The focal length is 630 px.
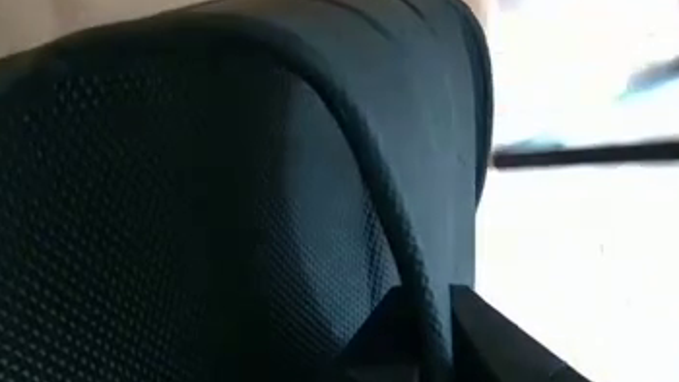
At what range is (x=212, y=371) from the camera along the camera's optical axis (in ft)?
0.36

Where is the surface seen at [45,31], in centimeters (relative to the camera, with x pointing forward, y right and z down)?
(17.3, -7.8, -4.2)

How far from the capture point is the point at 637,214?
0.33 meters

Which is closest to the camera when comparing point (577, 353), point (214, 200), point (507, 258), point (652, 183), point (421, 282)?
point (421, 282)

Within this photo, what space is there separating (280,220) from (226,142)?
0.058 ft

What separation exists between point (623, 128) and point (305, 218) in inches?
10.46

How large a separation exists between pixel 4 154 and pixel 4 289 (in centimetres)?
1.9

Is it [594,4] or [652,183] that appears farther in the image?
[652,183]

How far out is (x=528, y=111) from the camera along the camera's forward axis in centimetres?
28.2

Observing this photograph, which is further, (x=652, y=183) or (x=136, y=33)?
(x=652, y=183)

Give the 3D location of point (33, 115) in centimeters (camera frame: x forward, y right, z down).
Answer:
(8.7, -4.1, -1.0)

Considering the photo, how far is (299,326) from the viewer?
0.12 metres

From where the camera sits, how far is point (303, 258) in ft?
0.38

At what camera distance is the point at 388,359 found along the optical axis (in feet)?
0.25

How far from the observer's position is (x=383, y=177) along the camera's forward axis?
83mm

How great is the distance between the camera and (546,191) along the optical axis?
290mm

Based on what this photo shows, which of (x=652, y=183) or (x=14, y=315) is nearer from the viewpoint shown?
(x=14, y=315)

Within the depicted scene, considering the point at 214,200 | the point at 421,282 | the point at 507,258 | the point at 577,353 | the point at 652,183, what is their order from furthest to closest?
the point at 652,183
the point at 577,353
the point at 507,258
the point at 214,200
the point at 421,282

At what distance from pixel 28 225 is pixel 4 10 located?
0.10 meters

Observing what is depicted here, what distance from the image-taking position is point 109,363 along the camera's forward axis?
3.87 inches

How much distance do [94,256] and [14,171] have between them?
0.053ft

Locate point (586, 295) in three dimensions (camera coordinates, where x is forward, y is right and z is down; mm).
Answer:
(308, 125, 53)
